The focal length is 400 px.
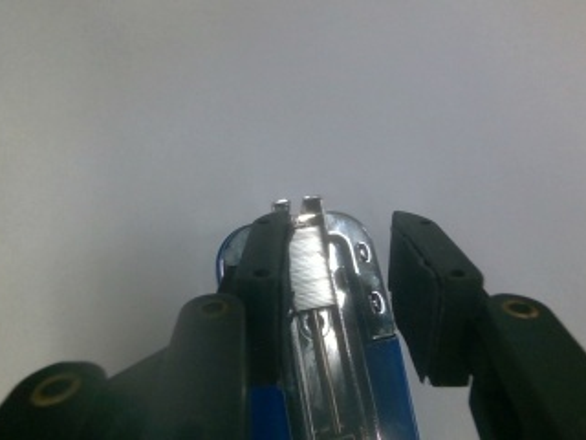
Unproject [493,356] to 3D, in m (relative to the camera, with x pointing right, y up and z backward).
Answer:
(0.032, -0.022, -0.062)

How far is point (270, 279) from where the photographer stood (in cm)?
7.6

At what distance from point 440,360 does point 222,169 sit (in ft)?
0.386

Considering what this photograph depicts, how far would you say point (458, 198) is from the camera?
0.162m

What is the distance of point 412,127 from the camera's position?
0.573 ft

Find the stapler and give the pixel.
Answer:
(330, 303)

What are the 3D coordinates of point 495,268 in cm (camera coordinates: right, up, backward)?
(7.9, -1.9, -15.2)

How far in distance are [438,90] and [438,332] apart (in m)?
0.143

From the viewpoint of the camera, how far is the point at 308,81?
183 millimetres

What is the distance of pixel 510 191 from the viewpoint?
0.164 metres

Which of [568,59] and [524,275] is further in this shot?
[568,59]

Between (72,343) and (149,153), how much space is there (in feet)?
0.255

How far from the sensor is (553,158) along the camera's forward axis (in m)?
0.170

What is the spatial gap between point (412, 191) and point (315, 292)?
7.5cm

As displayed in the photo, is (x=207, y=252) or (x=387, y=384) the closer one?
(x=387, y=384)

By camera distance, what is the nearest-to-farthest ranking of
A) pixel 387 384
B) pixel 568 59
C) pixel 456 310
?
pixel 456 310 < pixel 387 384 < pixel 568 59

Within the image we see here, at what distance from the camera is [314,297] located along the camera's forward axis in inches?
4.42

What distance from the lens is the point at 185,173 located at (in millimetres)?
164
